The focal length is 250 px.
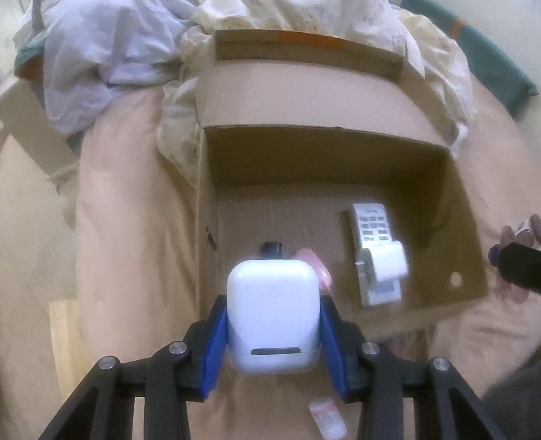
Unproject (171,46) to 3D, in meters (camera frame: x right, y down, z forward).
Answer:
(-0.201, -0.357, 0.378)

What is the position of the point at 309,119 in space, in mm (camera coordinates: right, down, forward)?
(37, -97, 221)

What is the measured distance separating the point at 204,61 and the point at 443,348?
46.3cm

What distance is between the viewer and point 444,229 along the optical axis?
0.845 feet

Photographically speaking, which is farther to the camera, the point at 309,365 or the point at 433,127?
the point at 433,127

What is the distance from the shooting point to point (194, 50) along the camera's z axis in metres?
0.301

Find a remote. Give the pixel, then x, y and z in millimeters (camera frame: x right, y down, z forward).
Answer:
[372,228], at (122, 9, 278)

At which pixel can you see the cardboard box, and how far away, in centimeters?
(472, 220), 20.9 centimeters

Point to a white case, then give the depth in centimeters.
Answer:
(272,316), 10.1 centimeters

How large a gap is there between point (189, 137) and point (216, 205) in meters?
0.097

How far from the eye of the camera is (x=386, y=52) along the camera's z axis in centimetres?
29.2

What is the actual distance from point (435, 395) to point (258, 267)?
0.287 ft

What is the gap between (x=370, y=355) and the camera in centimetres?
6.8

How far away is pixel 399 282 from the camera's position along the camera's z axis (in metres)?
0.276

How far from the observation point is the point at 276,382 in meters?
0.216

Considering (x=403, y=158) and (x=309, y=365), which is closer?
(x=309, y=365)

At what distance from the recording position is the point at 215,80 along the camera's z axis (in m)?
0.256

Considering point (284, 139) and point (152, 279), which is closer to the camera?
point (284, 139)

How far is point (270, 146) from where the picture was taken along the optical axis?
0.773 ft

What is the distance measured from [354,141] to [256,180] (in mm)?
124
